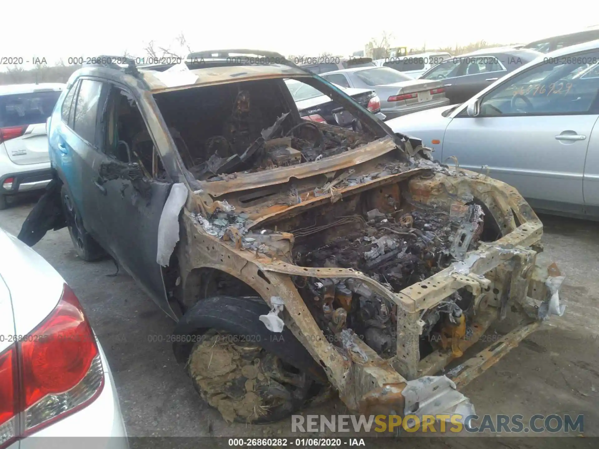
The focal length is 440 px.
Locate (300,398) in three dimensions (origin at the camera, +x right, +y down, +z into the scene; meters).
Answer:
(0.00, 0.92, 2.34)

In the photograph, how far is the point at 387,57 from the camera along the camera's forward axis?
51.7ft

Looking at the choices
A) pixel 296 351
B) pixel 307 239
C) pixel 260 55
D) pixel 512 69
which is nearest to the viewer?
pixel 296 351

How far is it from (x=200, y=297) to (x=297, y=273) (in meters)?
0.93

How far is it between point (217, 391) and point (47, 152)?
5523mm

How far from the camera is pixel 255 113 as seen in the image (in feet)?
13.7

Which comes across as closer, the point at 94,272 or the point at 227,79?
the point at 227,79

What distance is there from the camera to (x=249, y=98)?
3.89 metres

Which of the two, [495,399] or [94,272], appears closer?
[495,399]

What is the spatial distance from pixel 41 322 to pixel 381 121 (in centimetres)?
295

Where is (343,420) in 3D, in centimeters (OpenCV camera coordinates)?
(24, 109, 247)

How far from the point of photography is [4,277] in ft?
4.79

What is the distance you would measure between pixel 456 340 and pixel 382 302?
1.47ft

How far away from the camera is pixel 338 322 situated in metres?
2.12

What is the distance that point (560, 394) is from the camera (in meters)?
2.51

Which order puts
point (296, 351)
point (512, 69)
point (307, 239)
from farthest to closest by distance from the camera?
1. point (512, 69)
2. point (307, 239)
3. point (296, 351)

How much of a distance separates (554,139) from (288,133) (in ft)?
7.74

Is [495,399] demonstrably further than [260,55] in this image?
No

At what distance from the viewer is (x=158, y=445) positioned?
94.0 inches

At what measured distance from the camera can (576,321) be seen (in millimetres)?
3076

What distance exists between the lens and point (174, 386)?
9.27ft

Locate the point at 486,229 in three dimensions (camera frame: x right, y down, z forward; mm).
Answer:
(1257, 30, 2984)

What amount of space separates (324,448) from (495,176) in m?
3.23
